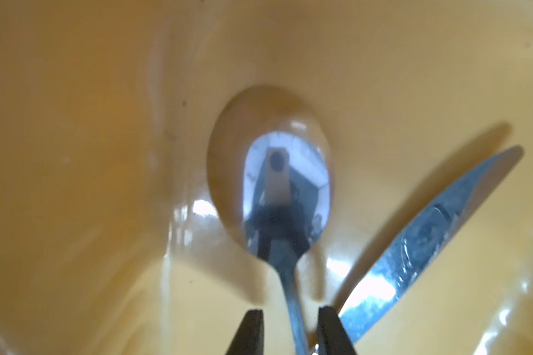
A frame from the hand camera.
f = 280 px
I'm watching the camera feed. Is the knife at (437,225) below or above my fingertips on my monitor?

The knife at (437,225) appears above the fingertips in the photo.

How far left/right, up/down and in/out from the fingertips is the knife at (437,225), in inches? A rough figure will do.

2in right, 1in up and 1in forward, relative to the hand.

